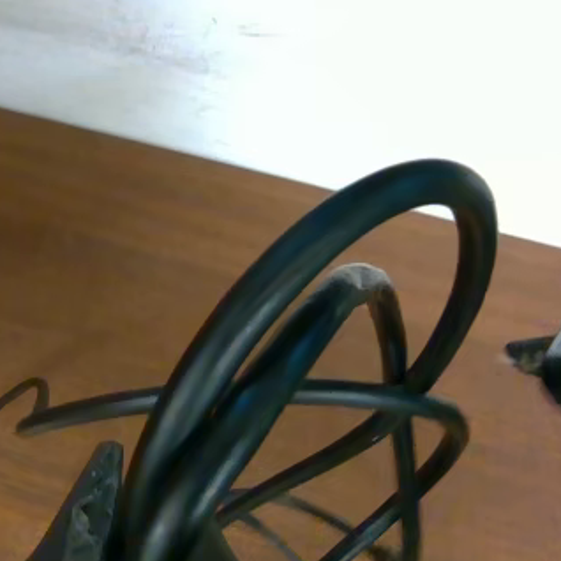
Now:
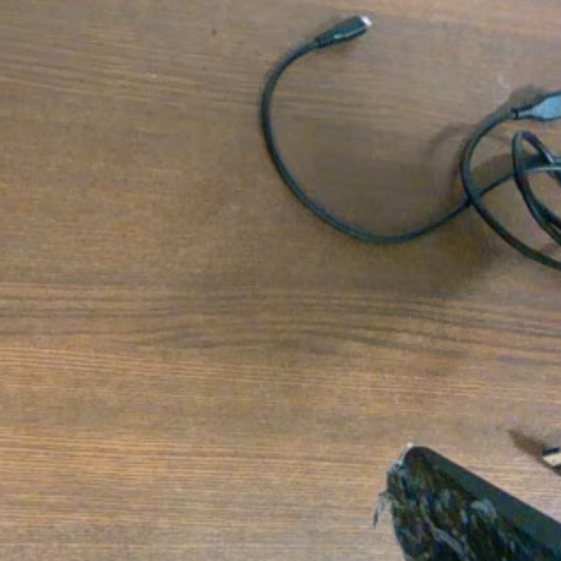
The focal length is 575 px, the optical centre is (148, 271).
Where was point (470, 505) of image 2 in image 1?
on the gripper
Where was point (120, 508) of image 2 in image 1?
out of view
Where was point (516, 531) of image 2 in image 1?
on the gripper
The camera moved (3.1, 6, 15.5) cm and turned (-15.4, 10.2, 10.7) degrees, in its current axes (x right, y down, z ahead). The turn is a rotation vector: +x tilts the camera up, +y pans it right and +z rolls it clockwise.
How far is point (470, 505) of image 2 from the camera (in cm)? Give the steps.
In image 1: it moves with the camera, so can't triangulate
Depth ~ 7.7 cm
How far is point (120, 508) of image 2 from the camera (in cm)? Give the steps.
In image 1: out of view, so can't triangulate
Depth ~ 31.4 cm
